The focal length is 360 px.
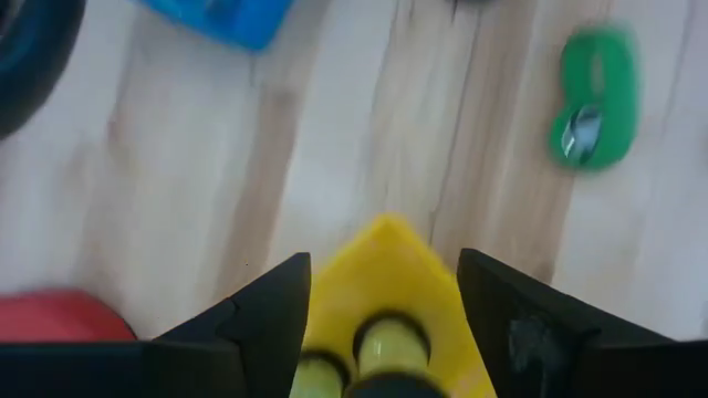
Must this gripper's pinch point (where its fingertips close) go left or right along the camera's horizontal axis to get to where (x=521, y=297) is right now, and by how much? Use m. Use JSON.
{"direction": "right", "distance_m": 0.024}

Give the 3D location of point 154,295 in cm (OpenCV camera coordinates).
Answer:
(-13.3, 6.1, 23.5)

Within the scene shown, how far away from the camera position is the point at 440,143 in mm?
225

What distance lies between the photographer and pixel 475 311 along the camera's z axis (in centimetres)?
9.4

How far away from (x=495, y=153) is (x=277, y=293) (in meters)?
0.185

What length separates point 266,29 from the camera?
21.9 cm

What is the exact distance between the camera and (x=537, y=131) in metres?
0.220

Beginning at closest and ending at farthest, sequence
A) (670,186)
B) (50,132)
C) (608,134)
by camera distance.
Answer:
(608,134) → (670,186) → (50,132)

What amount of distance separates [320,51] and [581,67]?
15.6 centimetres

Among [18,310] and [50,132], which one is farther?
[50,132]

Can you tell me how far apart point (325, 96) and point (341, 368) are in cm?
16.8

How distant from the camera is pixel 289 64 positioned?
0.774ft

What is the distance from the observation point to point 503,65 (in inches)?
8.82

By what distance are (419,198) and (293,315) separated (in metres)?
0.152

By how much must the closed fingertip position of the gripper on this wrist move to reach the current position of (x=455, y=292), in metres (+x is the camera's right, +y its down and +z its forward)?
(0.048, 0.034, 0.102)

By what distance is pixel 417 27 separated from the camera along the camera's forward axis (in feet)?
0.755

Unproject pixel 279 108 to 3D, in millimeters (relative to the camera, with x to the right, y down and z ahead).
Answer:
(-51, -62, 235)

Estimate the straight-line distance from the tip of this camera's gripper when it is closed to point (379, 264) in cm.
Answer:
11.0

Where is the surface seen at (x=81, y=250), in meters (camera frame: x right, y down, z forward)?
(-0.187, 0.032, 0.241)

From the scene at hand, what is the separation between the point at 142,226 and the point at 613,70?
0.961 feet

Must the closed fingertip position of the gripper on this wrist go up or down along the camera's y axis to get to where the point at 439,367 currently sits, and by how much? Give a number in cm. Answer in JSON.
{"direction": "down", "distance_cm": 8.0}

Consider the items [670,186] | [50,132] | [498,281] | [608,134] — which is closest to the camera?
[498,281]

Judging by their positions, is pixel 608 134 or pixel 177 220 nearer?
pixel 608 134

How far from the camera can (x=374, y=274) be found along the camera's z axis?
0.216 meters

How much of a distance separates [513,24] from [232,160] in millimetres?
200

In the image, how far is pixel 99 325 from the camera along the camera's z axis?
222mm
